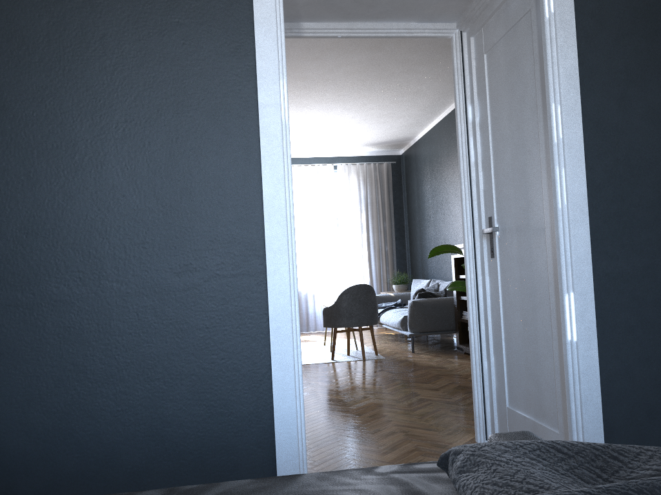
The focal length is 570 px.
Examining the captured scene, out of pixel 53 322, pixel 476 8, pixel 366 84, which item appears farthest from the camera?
pixel 366 84

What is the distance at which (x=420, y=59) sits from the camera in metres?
5.64

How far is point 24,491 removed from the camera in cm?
184

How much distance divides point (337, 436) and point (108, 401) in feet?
5.53

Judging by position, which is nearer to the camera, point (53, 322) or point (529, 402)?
point (53, 322)

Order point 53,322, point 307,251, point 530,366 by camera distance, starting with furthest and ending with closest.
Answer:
point 307,251 > point 530,366 > point 53,322

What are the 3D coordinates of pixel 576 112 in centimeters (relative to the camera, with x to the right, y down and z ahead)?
(90, -53, 209)

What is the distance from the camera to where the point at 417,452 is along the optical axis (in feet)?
9.53

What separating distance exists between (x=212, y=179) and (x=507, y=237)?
1.48 m

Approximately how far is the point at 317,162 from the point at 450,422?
6.91 metres

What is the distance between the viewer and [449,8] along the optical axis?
9.44ft

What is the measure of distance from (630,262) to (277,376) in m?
1.37

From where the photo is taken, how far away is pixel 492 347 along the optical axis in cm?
294

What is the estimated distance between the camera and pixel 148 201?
192 cm

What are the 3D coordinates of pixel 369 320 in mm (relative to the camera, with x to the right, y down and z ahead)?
(419, 689, 6146)

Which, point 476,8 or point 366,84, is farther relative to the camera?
point 366,84

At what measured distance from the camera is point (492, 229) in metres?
2.75

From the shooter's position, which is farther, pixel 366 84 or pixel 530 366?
pixel 366 84

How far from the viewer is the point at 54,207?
6.17 feet

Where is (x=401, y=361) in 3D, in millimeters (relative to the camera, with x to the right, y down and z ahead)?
(726, 1073, 5827)

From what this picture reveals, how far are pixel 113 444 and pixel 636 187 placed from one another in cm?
207

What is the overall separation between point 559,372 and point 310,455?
4.38 feet

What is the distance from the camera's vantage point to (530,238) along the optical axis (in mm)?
2495
